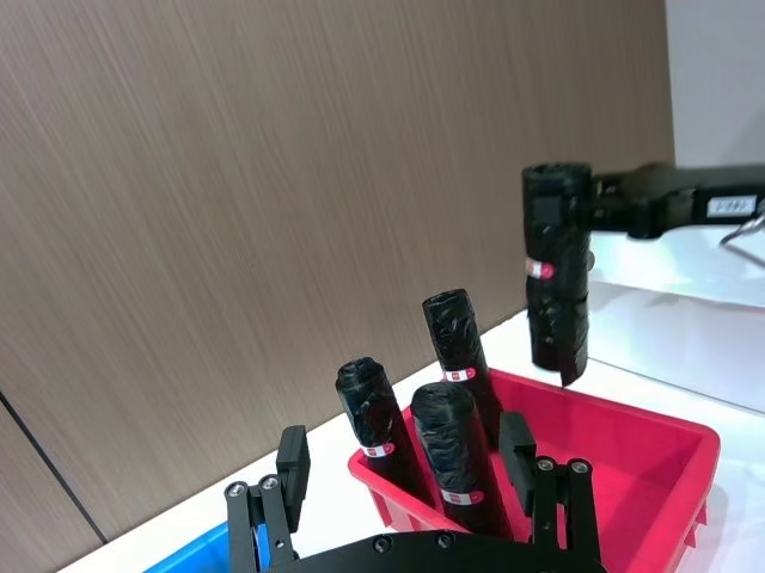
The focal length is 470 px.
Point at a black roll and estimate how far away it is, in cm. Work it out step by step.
Location: (452, 438)
Edge pixels: (433, 473), (487, 454)
Size in the image = √((487 − 433)² + (473 − 454)²) = 57 px
Real size ≈ 3.7 cm
Distance from the camera = focal length × real size / size in the image = 470 × 3.7 / 57 = 30.5 cm
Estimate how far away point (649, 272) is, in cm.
65.5
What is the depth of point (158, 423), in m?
0.522
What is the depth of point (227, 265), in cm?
52.4
